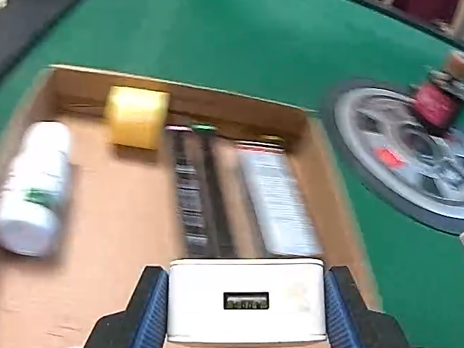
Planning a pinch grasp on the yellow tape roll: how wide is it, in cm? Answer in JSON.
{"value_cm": 4.1}

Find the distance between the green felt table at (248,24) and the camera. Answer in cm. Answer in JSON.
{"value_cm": 50.1}

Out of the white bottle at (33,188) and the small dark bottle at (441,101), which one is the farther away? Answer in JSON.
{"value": "small dark bottle"}

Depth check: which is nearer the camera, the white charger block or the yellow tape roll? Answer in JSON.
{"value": "white charger block"}

